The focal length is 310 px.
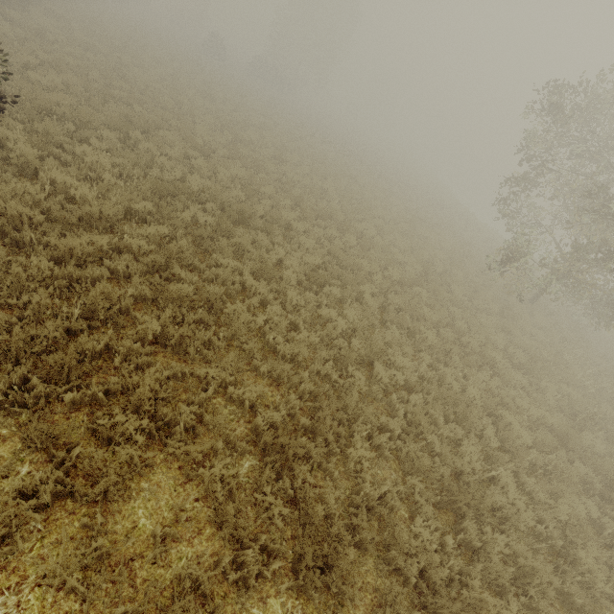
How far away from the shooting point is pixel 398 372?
23.2ft

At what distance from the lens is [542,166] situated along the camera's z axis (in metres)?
14.5

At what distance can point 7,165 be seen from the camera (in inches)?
275

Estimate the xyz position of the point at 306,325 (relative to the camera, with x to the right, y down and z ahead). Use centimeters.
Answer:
(-1, 44, 719)

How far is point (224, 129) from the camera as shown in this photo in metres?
16.8

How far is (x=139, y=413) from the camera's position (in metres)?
4.27

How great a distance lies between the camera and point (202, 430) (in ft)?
13.9

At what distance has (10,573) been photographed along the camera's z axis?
2881 mm

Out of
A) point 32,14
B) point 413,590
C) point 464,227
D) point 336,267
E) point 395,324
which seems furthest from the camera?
point 464,227

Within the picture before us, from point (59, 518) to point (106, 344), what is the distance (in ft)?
7.53

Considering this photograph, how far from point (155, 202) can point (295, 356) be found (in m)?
5.73

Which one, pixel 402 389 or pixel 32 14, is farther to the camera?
pixel 32 14

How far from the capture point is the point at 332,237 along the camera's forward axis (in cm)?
1151

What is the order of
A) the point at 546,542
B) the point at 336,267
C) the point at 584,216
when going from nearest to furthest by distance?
the point at 546,542 < the point at 336,267 < the point at 584,216

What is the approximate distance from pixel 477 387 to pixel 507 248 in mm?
10141

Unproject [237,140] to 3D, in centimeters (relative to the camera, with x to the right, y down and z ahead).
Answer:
(-366, -876, 1616)

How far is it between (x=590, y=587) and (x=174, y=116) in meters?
19.3

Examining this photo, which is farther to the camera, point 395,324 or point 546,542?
point 395,324

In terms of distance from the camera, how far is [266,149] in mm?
16562

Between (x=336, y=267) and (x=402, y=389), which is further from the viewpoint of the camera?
(x=336, y=267)

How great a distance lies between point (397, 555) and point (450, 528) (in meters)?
1.62

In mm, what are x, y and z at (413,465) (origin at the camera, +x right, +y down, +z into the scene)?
(1872, 2804, 5422)

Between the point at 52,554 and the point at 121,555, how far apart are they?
0.63m
